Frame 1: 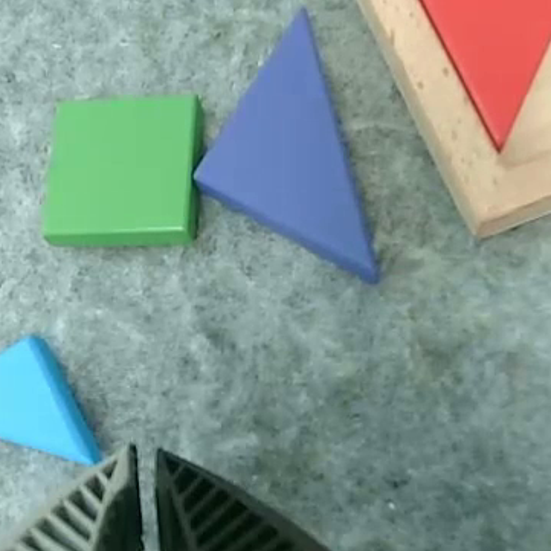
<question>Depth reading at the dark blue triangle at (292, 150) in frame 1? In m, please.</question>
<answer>The dark blue triangle at (292, 150) in frame 1 sits about 0.166 metres away.</answer>
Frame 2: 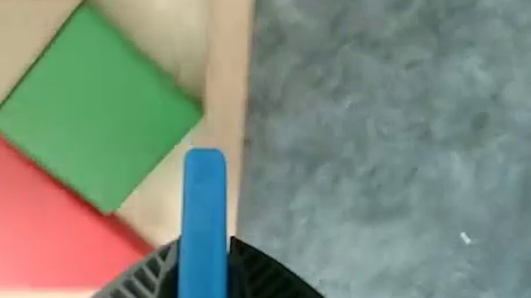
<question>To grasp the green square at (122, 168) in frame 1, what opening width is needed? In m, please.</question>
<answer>Around 0.038 metres across.</answer>
